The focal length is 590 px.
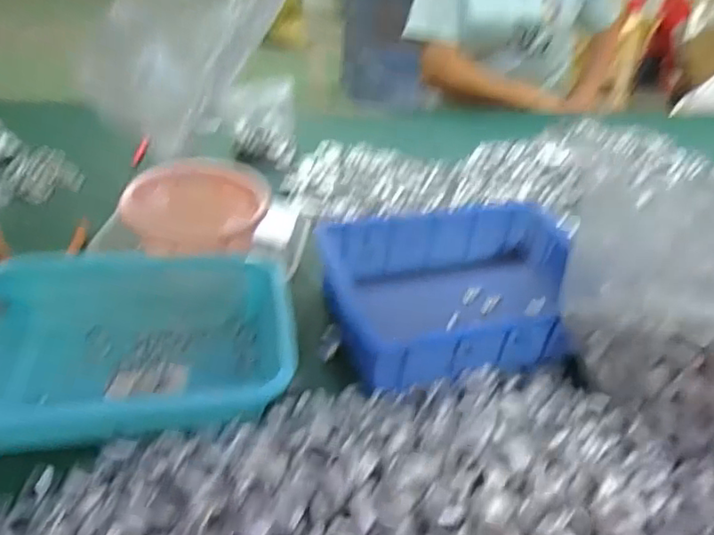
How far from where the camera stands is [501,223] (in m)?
0.729

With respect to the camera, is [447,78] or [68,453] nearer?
[68,453]

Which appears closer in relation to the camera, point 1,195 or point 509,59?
point 1,195

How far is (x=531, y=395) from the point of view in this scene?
0.511 metres

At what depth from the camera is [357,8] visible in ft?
8.341

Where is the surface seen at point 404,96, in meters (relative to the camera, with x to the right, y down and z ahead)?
(0.191, -0.687, 2.341)

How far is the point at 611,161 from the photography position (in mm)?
986

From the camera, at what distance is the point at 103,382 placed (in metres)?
0.559

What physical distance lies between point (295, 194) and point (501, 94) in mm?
628

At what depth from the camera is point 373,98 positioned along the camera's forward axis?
2.398m

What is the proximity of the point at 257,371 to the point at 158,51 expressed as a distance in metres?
0.389

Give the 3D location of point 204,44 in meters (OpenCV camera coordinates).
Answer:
(-0.060, -0.089, 0.238)

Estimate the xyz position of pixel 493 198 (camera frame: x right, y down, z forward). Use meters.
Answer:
(0.197, -0.100, 0.836)

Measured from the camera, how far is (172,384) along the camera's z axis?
567mm

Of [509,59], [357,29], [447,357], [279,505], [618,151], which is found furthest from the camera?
[357,29]

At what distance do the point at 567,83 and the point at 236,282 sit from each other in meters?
1.000

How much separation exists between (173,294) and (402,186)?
37.1 centimetres

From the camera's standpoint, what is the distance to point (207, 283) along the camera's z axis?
0.641 metres

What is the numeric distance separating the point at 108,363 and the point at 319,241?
0.788 feet

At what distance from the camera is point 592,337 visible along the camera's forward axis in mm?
498

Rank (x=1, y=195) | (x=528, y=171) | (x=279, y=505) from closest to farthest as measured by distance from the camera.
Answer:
1. (x=279, y=505)
2. (x=1, y=195)
3. (x=528, y=171)

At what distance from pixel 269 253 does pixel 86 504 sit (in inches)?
14.96
